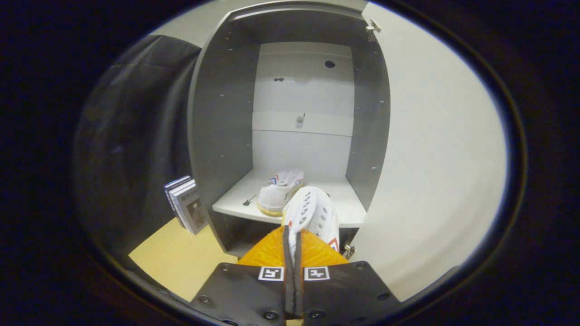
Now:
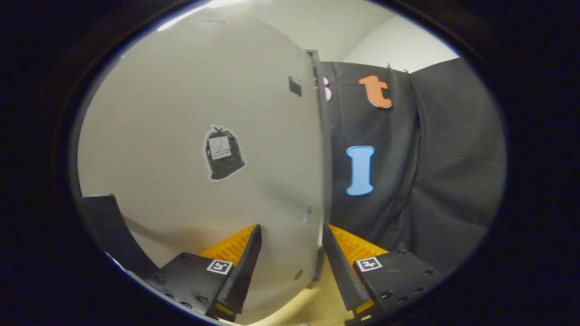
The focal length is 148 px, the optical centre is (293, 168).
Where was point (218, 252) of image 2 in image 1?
moved
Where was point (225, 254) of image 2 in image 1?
moved
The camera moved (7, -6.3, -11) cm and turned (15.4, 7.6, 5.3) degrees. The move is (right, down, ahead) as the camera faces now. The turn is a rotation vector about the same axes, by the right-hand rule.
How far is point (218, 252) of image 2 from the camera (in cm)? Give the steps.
Match in image 1: it moved, so can't triangulate
Depth ~ 8.3 cm
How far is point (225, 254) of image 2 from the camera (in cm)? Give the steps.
Match in image 1: it moved, so can't triangulate
Depth ~ 8.2 cm
